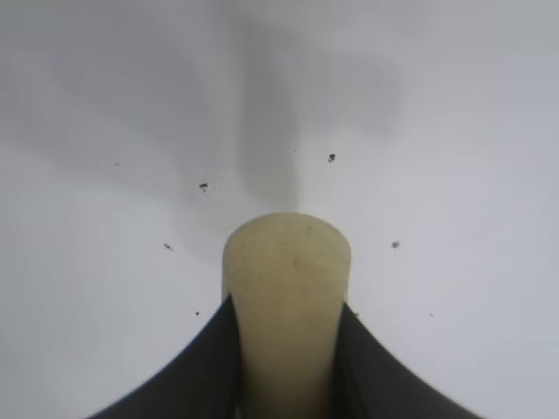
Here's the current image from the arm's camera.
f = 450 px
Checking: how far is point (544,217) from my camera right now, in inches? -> ~6.9 in
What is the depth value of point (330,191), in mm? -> ~170 mm
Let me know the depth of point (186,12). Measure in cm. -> ~14.4 cm
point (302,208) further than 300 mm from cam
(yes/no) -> no
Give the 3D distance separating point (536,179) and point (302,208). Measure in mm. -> ~88 mm
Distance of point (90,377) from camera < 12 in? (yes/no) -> yes
